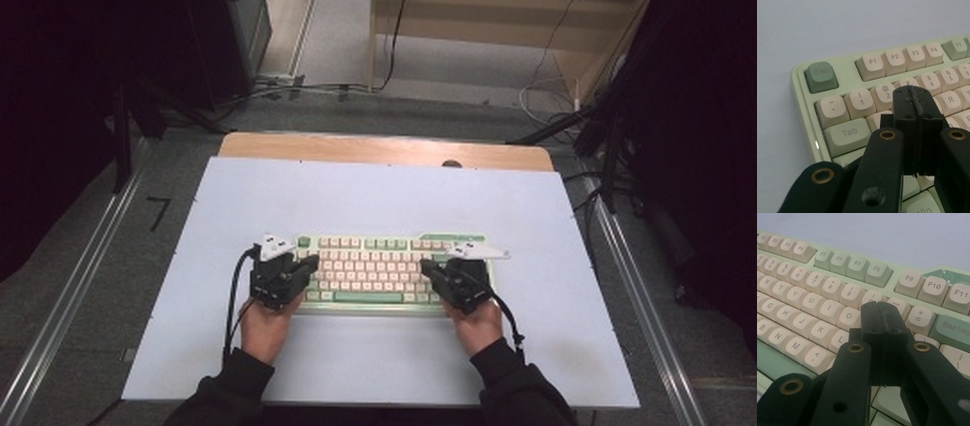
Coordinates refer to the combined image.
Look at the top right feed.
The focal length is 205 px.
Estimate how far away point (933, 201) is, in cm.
11.3
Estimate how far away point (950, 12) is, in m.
0.285
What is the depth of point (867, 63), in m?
0.148
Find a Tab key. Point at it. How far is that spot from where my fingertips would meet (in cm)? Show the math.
Where the fingertips would meet: at (906, 104), depth ≈ 11.2 cm
Tab key: at (846, 133), depth ≈ 12.2 cm
Ahead = object depth − fingertip depth = 12.2 − 11.2 = 1.0 cm
Right of the fingertips ≈ -3.5 cm
Down from the fingertips ≈ 1.8 cm
Total distance = √(ahead² + right² + down²) = √(1.0² + (-3.5)² + 1.8²) = 4.1 cm
